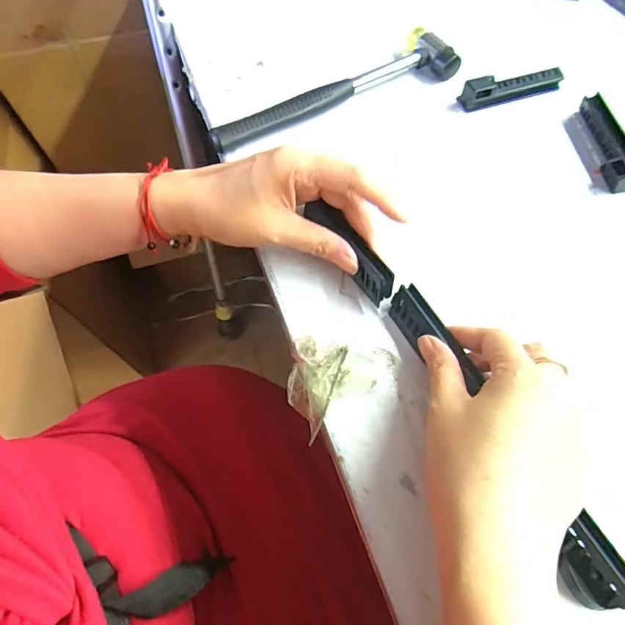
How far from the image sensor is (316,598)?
0.356m

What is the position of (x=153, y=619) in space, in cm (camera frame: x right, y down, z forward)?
(-10.5, 20.3, 27.8)

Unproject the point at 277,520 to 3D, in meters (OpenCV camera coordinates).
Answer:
(-0.032, 0.193, 0.392)

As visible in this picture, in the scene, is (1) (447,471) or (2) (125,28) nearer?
(1) (447,471)

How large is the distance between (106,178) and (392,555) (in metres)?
0.300

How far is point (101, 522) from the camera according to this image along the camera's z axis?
0.312 meters

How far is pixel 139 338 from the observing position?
3.874 feet

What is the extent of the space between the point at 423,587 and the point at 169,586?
0.557ft

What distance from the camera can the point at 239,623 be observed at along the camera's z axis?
0.335m

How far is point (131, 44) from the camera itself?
1.996 feet

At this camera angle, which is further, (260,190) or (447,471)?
(260,190)

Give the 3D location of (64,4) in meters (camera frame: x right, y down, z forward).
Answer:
(-0.315, -0.392, 0.536)

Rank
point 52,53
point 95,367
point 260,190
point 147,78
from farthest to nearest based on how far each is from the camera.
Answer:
point 95,367, point 147,78, point 52,53, point 260,190

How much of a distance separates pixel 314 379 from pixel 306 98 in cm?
25.0

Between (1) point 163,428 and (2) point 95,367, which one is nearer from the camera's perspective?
(1) point 163,428

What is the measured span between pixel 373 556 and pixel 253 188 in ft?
0.723

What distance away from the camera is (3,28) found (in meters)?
0.543

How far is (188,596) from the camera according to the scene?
0.939ft

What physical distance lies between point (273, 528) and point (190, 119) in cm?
49.5

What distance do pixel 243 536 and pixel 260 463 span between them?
6.4cm

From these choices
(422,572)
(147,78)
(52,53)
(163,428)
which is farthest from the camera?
(147,78)

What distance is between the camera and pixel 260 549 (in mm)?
376

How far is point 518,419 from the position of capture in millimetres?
184
